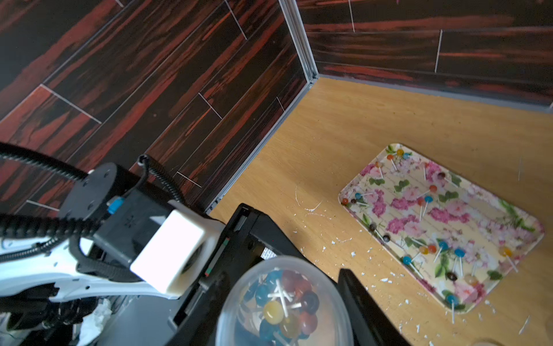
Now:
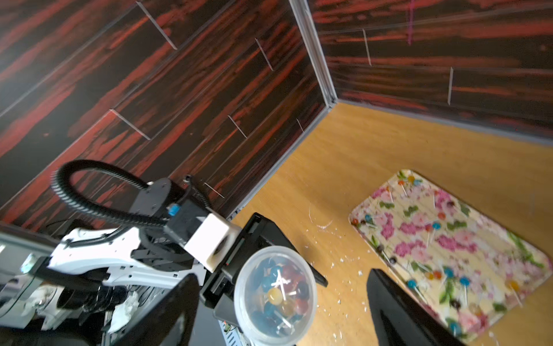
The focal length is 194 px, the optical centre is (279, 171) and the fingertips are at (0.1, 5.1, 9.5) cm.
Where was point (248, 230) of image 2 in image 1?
[233, 227]
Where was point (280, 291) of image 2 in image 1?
[280, 304]
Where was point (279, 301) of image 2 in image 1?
[279, 319]
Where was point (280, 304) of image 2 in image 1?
[280, 323]
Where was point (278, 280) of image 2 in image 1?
[277, 290]
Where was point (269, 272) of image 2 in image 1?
[265, 279]
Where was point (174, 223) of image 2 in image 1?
[111, 230]
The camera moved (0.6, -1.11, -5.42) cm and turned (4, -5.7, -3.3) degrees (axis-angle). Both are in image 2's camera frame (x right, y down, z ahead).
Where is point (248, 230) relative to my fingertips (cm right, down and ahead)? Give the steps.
Same point in image 1: (233, 227)
Lens distortion: small
With the camera's turn undone = (233, 227) rotated by (-4, 5.7, 3.3) degrees = (249, 239)
Parallax in y = 239 - 230 = 9 px, too small to triangulate
Estimated depth ~ 23.2 cm
Right of the camera ~ -3.8 cm
Down from the camera ~ 6.6 cm
From the fingertips = (right, down, depth) - fingertips = (-3.8, 6.6, 23.2) - (0.1, 5.1, 9.5) = (-3.9, 1.5, 13.7) cm
Would the fingertips close on that exact spot? no
